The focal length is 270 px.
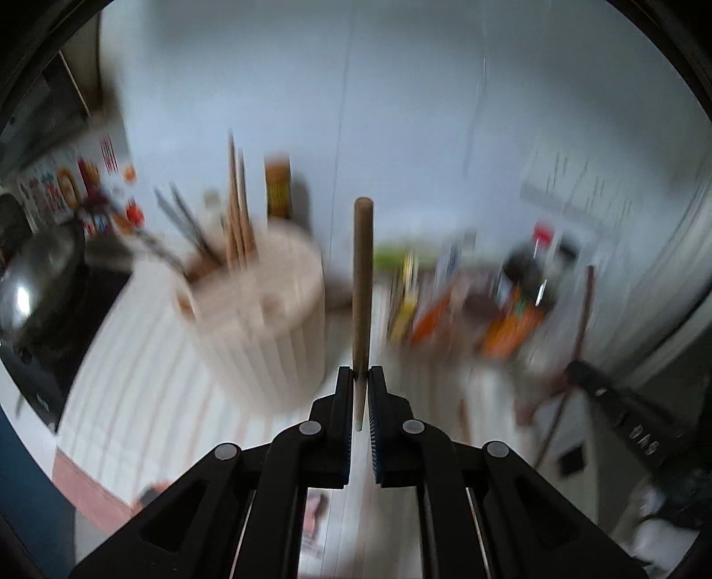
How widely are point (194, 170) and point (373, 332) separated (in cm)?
40.3

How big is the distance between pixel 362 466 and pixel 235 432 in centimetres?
17.6

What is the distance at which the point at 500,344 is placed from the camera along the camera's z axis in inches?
14.41

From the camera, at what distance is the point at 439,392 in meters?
0.387

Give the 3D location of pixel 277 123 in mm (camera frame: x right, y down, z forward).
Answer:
(-105, -234, 290)

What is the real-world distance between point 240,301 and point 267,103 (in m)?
0.263

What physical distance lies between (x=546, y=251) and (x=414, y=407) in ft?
0.945

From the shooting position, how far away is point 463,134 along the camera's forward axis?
27.6 cm

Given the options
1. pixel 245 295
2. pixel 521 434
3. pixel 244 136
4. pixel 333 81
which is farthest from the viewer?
pixel 521 434

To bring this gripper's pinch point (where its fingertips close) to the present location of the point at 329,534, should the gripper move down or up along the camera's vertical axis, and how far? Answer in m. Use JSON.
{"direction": "down", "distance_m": 0.249}

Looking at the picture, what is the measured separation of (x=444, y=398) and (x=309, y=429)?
35.6 cm

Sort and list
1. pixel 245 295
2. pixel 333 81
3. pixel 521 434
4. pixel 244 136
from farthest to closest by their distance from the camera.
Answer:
1. pixel 521 434
2. pixel 244 136
3. pixel 333 81
4. pixel 245 295

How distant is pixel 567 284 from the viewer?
0.309 meters

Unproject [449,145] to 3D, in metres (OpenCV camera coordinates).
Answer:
(0.117, -0.199, 0.291)

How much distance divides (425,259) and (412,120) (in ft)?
0.589

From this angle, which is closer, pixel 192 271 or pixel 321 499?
pixel 192 271

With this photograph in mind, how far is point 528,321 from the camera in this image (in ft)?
1.034

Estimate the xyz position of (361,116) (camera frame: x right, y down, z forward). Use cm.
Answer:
(0.5, -22.7, 27.7)

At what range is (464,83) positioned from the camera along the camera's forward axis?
22.3 centimetres

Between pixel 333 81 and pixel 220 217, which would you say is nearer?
pixel 333 81

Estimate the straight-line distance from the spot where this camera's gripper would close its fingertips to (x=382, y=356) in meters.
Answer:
0.293

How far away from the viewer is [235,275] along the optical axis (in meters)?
0.220

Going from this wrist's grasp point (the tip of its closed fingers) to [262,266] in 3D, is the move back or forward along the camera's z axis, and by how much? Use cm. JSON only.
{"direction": "forward", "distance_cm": 9.9}

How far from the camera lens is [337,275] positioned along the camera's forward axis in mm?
449

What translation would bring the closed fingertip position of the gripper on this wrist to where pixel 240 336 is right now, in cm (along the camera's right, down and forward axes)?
(-8.4, -1.0, 5.3)

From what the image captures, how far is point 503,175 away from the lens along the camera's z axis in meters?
0.306

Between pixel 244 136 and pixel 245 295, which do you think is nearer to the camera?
pixel 245 295
